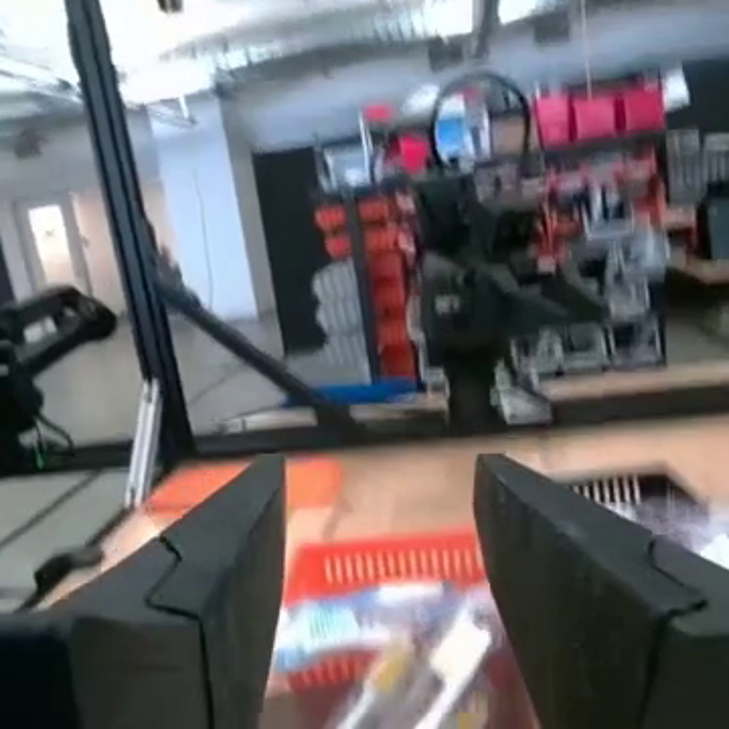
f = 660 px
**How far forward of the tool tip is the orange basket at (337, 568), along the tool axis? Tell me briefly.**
Around 26.4 centimeters forward.

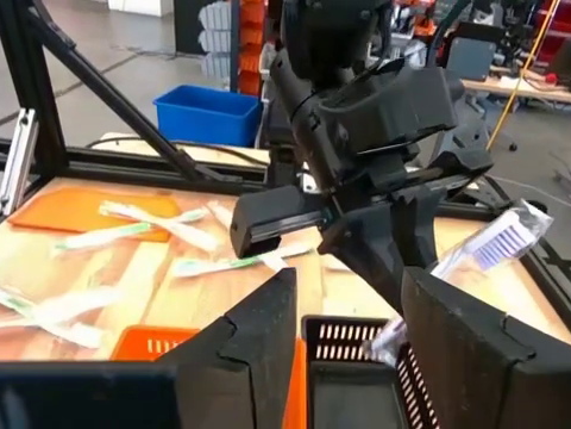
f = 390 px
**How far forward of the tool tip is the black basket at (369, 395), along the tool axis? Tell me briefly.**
Around 17.9 centimeters forward.

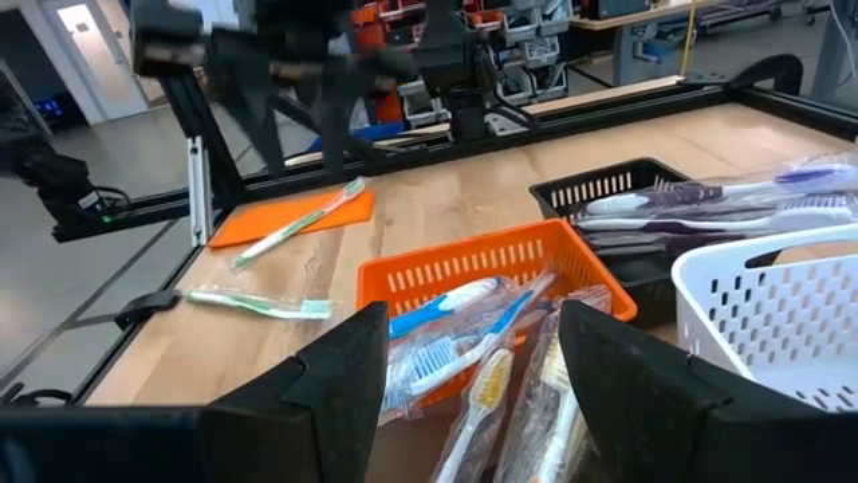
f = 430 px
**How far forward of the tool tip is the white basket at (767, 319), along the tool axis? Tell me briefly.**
Around 10.0 centimeters forward.

